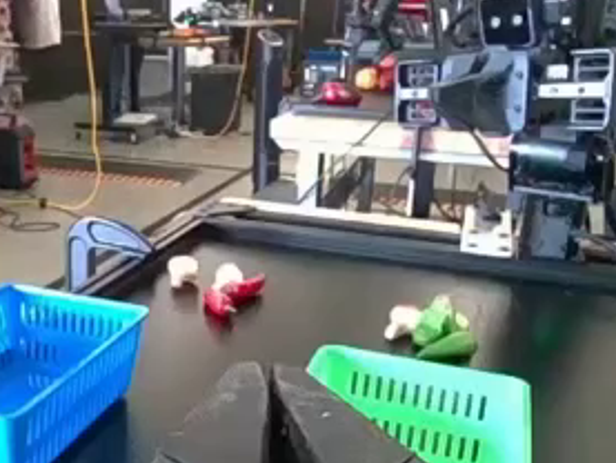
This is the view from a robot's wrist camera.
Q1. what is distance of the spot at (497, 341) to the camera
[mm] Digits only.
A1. 582

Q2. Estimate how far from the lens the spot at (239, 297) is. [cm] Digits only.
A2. 62.3

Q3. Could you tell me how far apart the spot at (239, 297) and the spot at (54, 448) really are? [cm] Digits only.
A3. 27.2

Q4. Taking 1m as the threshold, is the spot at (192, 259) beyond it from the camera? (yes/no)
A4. No.

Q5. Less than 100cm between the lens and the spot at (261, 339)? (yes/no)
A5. Yes.

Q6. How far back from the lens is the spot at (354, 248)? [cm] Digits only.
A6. 77.2

